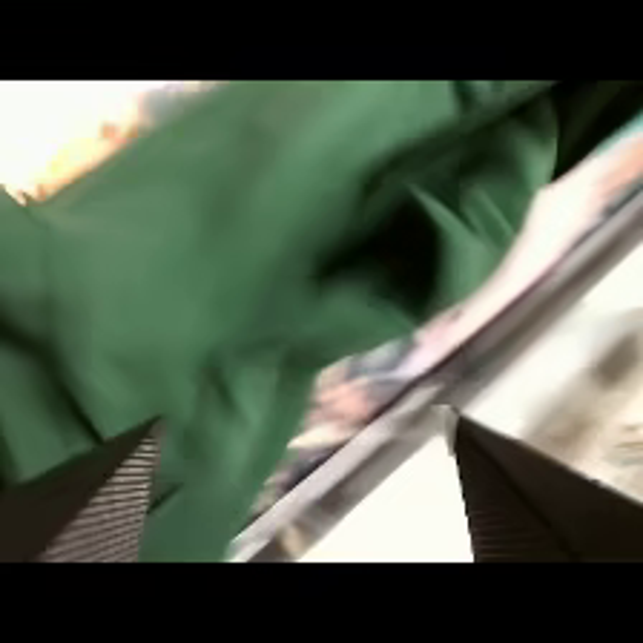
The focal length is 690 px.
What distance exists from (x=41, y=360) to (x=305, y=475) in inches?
6.18

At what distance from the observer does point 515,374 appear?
0.457 m

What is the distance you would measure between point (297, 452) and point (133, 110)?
0.641 ft

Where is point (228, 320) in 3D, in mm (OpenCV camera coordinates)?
(-36, -6, 348)

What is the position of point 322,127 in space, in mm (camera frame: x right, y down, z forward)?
(12, -108, 363)

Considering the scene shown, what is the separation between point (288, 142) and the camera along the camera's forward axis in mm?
353

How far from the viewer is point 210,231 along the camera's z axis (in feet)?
1.108

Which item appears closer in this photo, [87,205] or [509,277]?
[87,205]

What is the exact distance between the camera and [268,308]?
0.357m

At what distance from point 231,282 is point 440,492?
187 mm

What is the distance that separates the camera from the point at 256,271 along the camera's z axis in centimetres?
35.3

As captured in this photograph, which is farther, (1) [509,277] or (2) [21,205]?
(1) [509,277]

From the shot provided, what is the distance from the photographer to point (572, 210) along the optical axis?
1.633 feet

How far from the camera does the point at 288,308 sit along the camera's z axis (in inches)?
14.24

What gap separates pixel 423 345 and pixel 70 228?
222 millimetres

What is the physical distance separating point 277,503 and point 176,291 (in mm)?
130

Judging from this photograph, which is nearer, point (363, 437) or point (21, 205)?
point (21, 205)

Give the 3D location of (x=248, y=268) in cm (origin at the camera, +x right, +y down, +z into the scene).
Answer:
(-2.6, -3.2, 35.0)

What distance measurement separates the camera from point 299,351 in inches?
14.68

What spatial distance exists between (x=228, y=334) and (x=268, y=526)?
0.108m

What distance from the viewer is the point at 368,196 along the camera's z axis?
385mm
